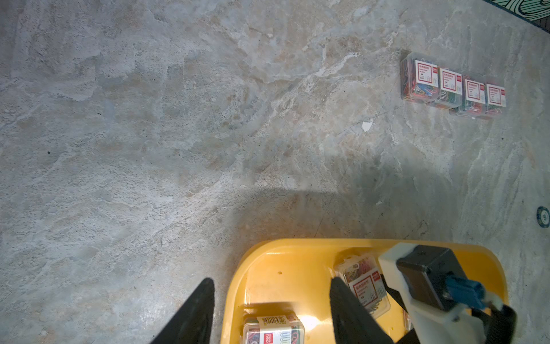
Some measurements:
The yellow tray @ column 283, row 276 sits six inches from the gripper's fingertips.
